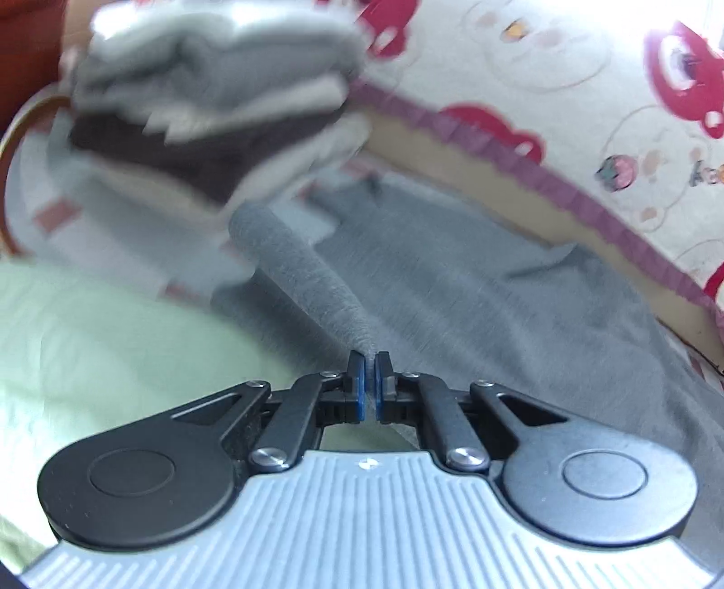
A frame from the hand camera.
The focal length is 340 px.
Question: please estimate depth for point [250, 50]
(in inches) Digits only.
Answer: 8.2

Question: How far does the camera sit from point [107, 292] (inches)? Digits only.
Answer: 9.7

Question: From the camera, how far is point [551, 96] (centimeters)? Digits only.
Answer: 42.5

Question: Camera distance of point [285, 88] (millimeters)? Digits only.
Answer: 272

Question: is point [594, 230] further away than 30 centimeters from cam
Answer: yes

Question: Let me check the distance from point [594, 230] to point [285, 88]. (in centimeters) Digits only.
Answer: 54.6

